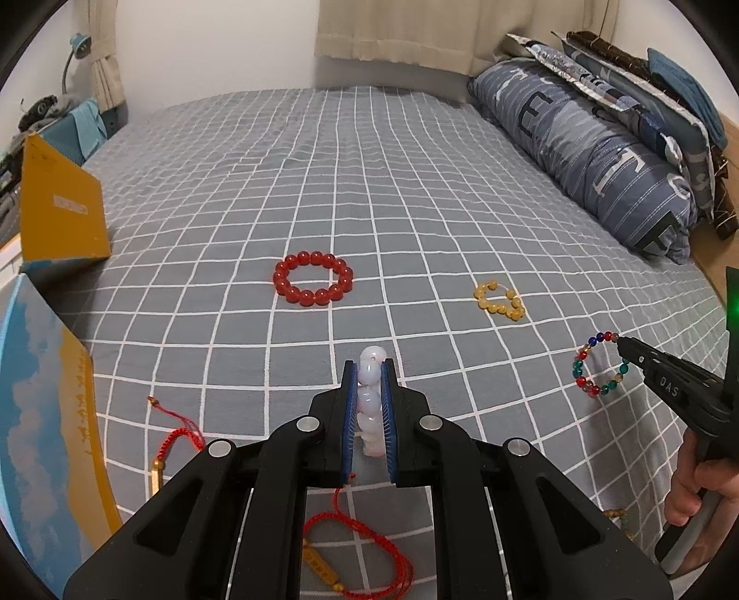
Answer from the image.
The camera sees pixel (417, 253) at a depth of 31.1cm.
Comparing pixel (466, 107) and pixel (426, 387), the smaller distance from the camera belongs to pixel (426, 387).
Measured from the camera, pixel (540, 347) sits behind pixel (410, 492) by 8.3cm.
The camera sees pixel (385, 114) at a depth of 71.1cm.
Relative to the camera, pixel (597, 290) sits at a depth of 29.8cm.
